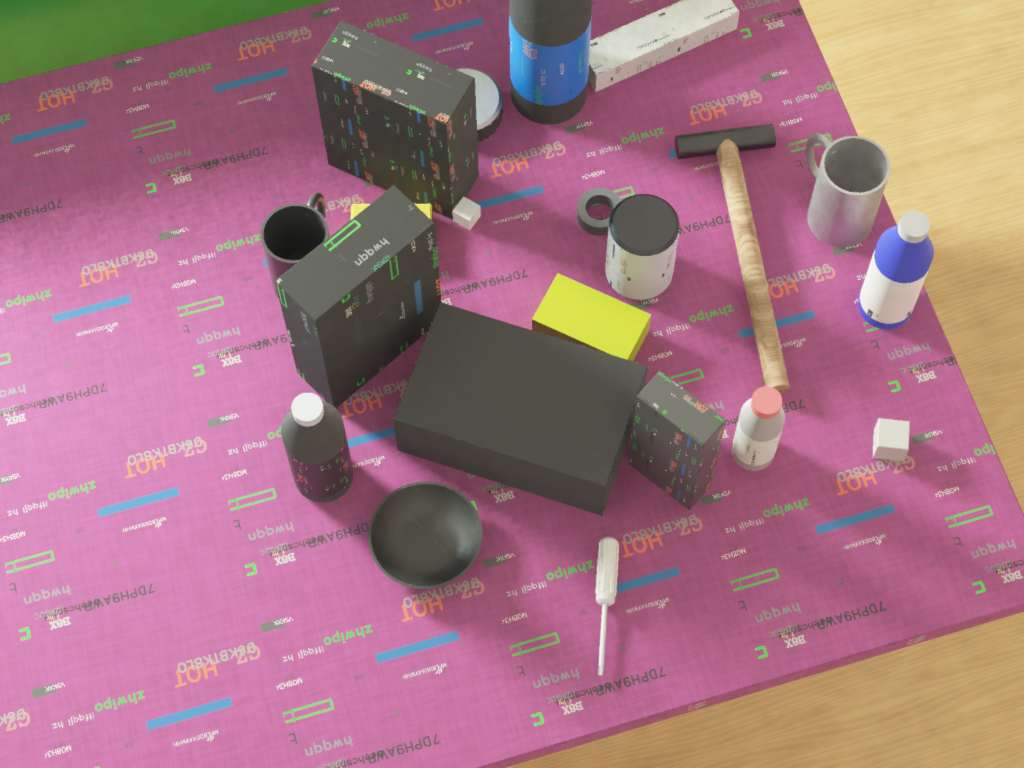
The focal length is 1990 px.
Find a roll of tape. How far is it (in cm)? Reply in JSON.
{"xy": [590, 200], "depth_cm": 220.8}
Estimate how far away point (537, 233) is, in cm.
220.6
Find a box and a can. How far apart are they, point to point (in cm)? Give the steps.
Box: at (519, 408), depth ≈ 202.5 cm
Can: at (641, 246), depth ≈ 207.3 cm
Gap in the image plane ≈ 21.1 cm
Depth gap = 207.3 - 202.5 = 4.8 cm
Distance = √(gap in the image plane² + depth gap²) = √(21.1² + 4.8²) = 21.6 cm
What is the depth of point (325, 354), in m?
1.998
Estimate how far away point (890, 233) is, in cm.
203.6
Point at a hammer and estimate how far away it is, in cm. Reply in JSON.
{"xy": [744, 232], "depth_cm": 217.6}
